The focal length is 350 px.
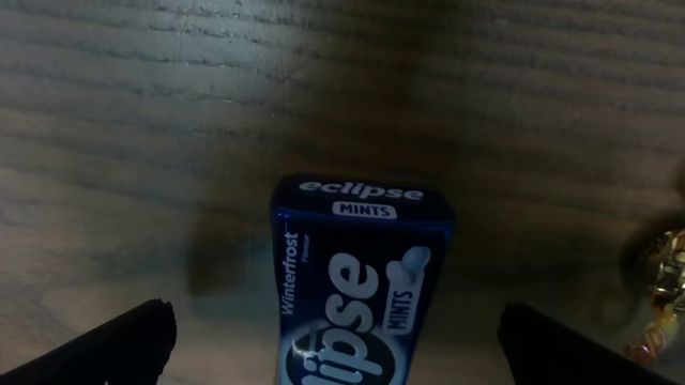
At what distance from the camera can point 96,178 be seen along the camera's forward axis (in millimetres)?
94

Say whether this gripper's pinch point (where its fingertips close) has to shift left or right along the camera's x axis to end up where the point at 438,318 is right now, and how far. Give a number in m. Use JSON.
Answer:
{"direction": "right", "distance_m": 0.030}

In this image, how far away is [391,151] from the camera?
8.9 cm

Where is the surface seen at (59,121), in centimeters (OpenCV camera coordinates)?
(-7.1, -1.9, 8.8)

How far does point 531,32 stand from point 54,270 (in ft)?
0.477

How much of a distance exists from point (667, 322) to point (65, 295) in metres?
0.174

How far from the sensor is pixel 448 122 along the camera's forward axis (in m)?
0.086

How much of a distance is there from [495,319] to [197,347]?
0.317 feet

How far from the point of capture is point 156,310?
3.50 inches

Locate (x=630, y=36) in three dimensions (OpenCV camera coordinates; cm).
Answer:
(6.4, -3.5, 7.7)

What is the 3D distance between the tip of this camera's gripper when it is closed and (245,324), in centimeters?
3.5

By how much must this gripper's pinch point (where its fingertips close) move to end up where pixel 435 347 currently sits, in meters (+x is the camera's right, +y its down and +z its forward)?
(0.030, 0.019, 0.014)

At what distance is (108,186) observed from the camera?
3.72 inches

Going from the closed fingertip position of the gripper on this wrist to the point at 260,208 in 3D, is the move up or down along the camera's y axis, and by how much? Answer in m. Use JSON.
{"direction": "up", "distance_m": 0.027}

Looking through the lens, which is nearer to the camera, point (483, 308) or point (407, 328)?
point (407, 328)

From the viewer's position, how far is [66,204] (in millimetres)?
97

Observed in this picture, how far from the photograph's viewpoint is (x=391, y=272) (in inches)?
2.96

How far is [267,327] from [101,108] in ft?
0.255

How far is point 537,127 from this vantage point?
0.086 meters

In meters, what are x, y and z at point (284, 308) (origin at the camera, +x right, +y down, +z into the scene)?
(-0.013, 0.026, 0.081)

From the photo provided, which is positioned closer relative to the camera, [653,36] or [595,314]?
[653,36]

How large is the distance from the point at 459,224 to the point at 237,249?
63 mm

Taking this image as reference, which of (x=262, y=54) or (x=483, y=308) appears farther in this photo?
(x=483, y=308)

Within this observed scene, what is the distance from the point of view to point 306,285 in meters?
0.078

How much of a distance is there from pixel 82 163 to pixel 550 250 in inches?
5.12
